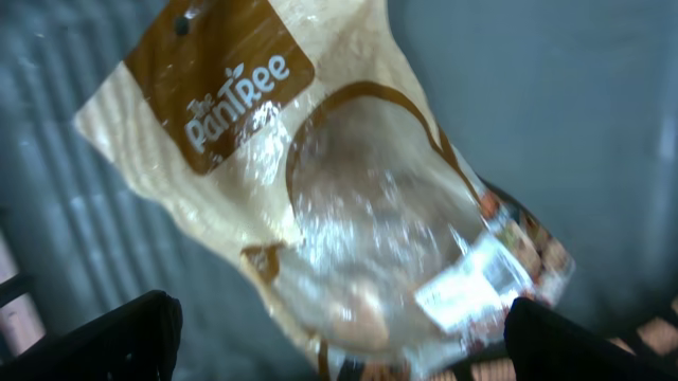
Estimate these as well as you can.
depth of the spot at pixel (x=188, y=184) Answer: 15.9cm
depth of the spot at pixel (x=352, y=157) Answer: 14.2cm
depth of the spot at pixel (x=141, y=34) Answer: 15.6cm
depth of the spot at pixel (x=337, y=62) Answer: 13.2cm
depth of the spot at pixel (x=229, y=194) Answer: 15.2cm
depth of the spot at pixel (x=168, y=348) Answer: 9.7cm
